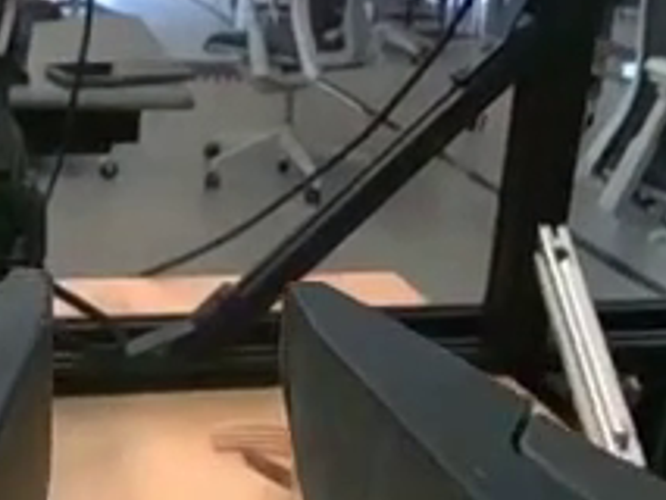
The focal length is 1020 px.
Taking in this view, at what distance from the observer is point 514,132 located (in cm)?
66.0

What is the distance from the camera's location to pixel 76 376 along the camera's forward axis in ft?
2.038

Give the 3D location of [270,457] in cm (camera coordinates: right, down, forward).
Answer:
(-3.8, 11.6, 58.7)

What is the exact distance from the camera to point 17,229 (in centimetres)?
57.1

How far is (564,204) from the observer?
686 mm

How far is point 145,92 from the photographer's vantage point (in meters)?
1.158

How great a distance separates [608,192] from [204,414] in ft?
5.951

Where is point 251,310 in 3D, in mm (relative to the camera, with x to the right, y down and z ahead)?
(-54, 38, 647)

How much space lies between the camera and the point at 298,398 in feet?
0.349

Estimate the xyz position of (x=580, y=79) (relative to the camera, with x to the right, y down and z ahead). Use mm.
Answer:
(143, -105, 652)

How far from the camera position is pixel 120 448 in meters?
0.575

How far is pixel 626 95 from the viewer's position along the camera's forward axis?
2.312m

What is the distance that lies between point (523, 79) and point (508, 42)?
26 mm

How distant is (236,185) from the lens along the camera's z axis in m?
3.496

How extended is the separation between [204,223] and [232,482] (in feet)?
8.489
